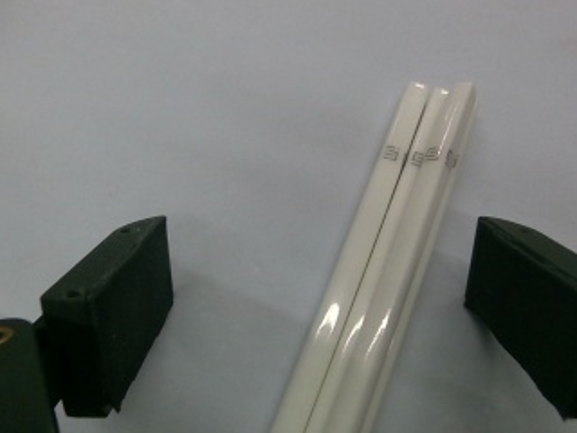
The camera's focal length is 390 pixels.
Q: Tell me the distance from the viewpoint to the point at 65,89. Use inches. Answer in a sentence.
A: The distance from the camera to the point at 65,89 is 5.4 inches.
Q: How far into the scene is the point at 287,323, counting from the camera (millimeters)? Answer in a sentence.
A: The range from the camera to the point at 287,323 is 99 millimeters.
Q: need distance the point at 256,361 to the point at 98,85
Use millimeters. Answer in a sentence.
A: Taking depth into account, the point at 256,361 and the point at 98,85 are 109 millimeters apart.
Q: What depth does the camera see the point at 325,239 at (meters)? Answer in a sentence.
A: The camera sees the point at 325,239 at a depth of 0.110 meters.
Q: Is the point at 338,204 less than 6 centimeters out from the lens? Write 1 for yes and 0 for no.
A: 0
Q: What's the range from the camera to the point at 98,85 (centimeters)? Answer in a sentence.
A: The point at 98,85 has a depth from the camera of 13.7 centimeters.
